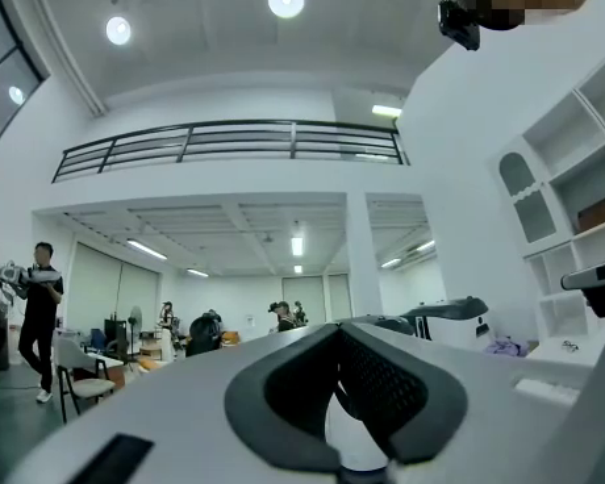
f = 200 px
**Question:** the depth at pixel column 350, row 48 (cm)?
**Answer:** It's about 312.8 cm away.

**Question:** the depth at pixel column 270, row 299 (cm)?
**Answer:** It's about 646.0 cm away.

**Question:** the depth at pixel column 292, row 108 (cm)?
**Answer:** It's about 306.7 cm away.

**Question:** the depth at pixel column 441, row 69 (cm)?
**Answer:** It's about 141.3 cm away.

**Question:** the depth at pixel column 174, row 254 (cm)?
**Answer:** It's about 502.0 cm away.

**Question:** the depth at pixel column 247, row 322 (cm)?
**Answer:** It's about 626.4 cm away.

